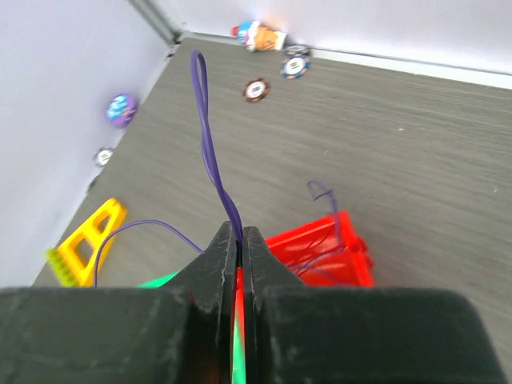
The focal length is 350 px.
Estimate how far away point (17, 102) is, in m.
0.522
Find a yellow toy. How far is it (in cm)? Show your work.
Position in the image: (74, 274)
Edges: (57, 277), (121, 224)
Span in the image = √((121 − 57)² + (277 − 224)²) = 83 px
Real span ≈ 11.9 cm
Distance from the camera = focal length × real span / span in the image = 350 × 11.9 / 83 = 50.2 cm
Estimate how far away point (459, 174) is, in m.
0.337
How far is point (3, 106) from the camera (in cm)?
50.9
